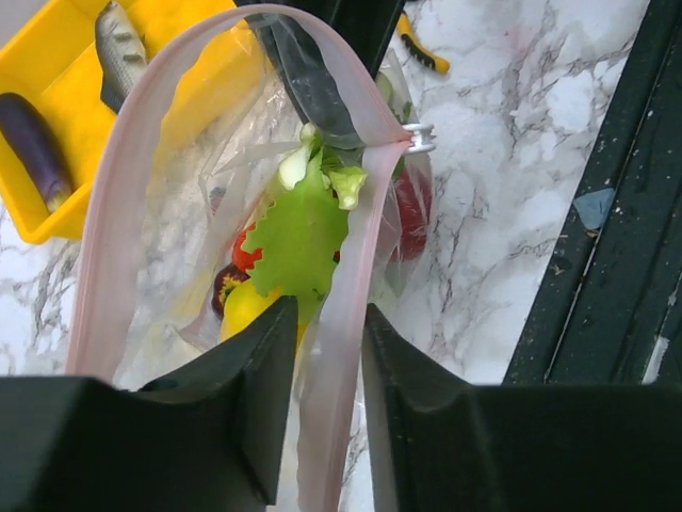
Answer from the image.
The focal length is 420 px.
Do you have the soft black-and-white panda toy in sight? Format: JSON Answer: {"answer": false}
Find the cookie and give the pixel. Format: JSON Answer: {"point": null}
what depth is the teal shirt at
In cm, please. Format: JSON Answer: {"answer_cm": null}
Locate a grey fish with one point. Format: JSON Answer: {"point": [119, 48]}
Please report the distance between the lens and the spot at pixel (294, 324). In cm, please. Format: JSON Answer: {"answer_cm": 13.4}
